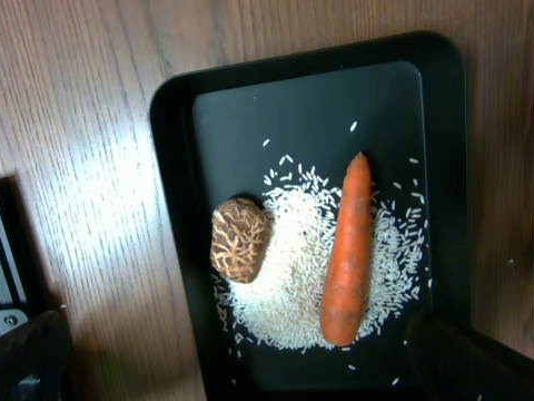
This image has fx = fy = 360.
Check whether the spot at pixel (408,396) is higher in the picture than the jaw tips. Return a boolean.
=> False
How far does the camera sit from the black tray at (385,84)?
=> Approximately 23.9 centimetres
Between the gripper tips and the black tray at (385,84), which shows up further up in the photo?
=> The black tray at (385,84)
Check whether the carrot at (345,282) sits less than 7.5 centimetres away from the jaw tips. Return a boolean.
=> False
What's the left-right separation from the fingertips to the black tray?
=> Right by 9.8 centimetres
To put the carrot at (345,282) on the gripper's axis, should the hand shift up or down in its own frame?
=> Down
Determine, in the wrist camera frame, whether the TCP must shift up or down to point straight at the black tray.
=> Up
